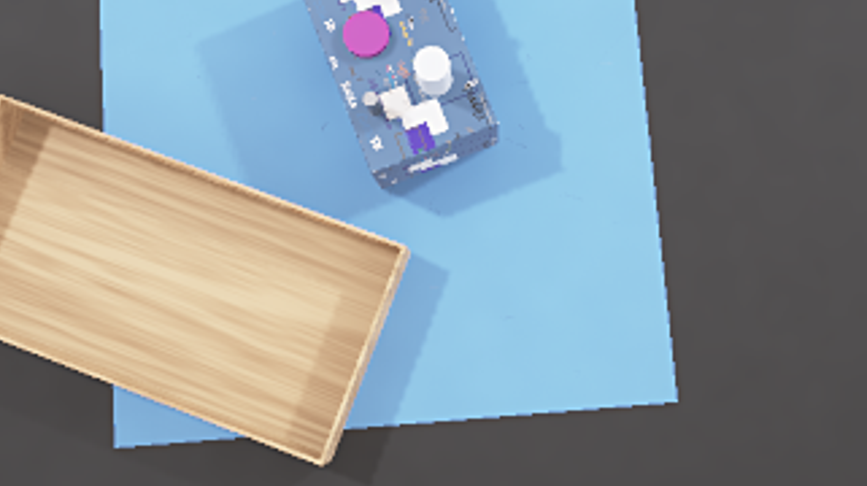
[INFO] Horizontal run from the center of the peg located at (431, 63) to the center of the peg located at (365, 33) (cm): 4.5 centimetres
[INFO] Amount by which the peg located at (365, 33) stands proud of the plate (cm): 0.6 centimetres
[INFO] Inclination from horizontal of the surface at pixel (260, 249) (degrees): 0°
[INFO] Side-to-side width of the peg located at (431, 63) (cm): 1.8 centimetres
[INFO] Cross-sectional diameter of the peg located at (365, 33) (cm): 2.5 centimetres
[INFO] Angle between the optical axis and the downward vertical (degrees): 7°
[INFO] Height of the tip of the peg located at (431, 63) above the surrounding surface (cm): 3.5 centimetres
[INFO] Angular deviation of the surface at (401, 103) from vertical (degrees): 90°
